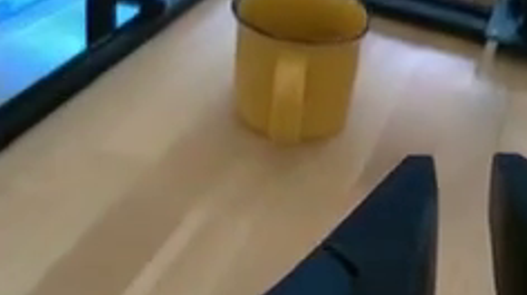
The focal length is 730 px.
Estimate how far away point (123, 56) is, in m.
0.647
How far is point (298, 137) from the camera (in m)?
0.566
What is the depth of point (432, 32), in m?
0.803
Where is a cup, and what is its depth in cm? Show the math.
Location: (300, 110)
Opposite edges: (235, 62), (356, 62)
Apparent size = 356 - 235 = 121 px
Real size: about 9.4 cm
Depth = focal length * real size / apparent size = 730 * 9.4 / 121 = 56.7 cm
